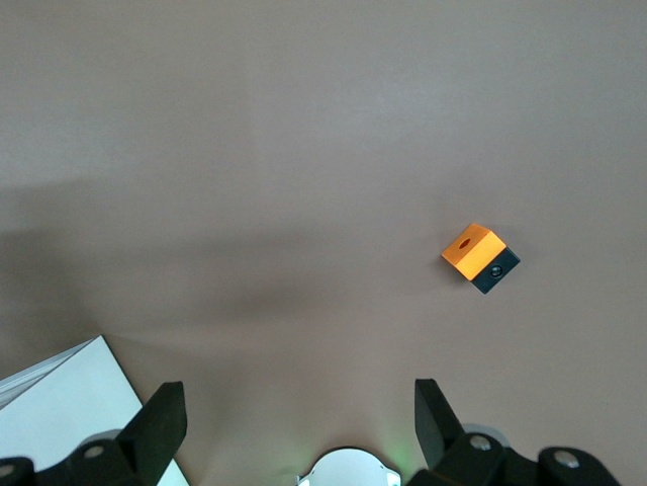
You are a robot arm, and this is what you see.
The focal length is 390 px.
Checking: how far is the spot at 373,281 from my camera right now? Report lengths in m. Roughly is fine.
0.64 m
Could you estimate how far the spot at 114,131 is from the camera? Report lengths in m. Roughly is fine.
0.59 m
Could you check if the spot at 305,234 is closer to the camera than 2 m? Answer yes or no.
yes
What distance is the spot at 494,467 from the camera at? Report lengths in m. Roughly is fine.
0.10 m
What's the 3D distance the spot at 373,281 to the spot at 187,349? Report lengths in m. Roughly is fine.
0.34 m
